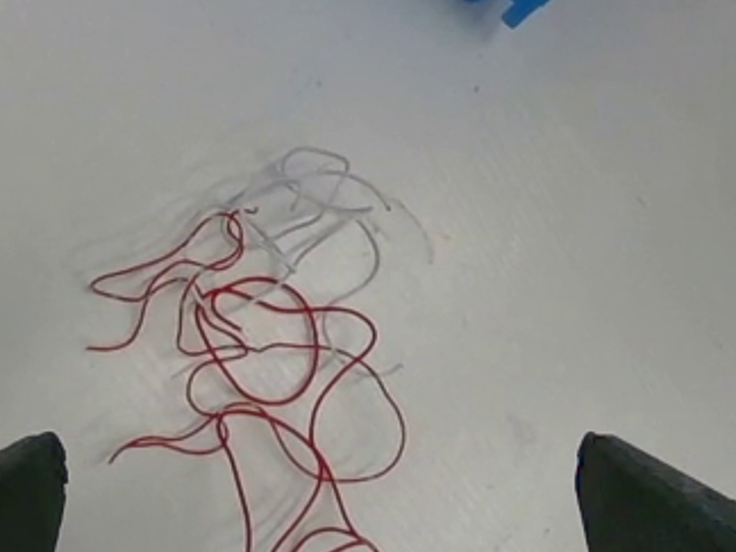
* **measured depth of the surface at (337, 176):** 40.6cm
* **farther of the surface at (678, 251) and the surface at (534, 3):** the surface at (678, 251)
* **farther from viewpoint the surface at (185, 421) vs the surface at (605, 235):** the surface at (605, 235)
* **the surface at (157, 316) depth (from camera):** 37.1cm
